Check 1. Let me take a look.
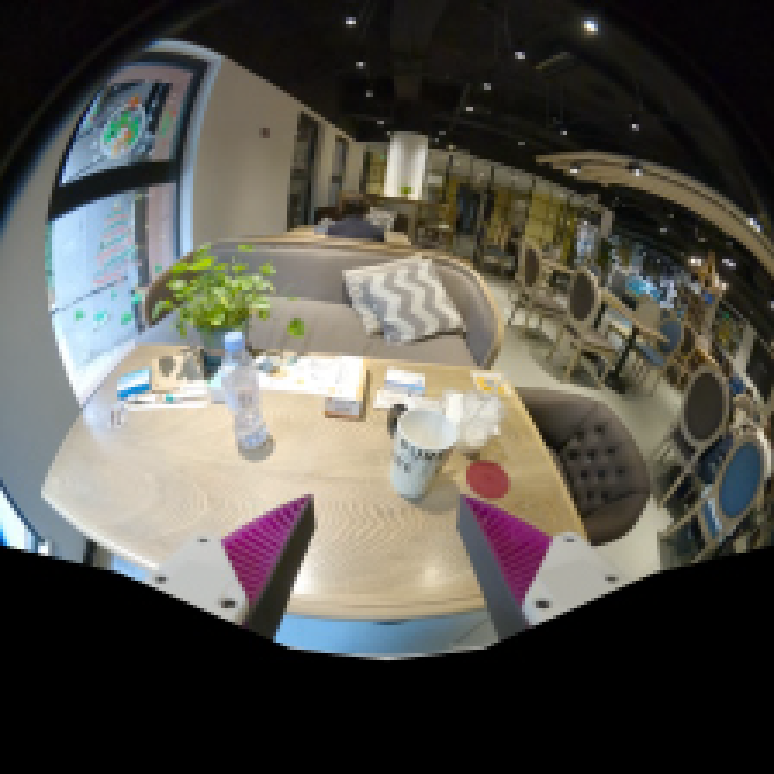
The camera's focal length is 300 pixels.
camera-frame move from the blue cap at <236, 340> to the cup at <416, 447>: 262 millimeters right, 151 millimeters down and 3 millimeters forward
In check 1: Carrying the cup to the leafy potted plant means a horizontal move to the left in the frame.
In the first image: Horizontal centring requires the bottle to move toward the right.
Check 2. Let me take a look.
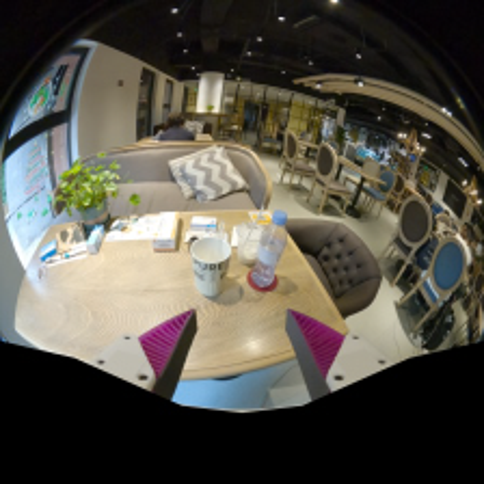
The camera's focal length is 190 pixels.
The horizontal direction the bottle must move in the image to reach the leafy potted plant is left.
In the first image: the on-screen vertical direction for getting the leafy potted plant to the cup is down
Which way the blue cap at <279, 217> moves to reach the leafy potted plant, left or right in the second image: left.
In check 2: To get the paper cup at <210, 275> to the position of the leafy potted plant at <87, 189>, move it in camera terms 465 millimeters left, 255 millimeters up and 53 millimeters forward.
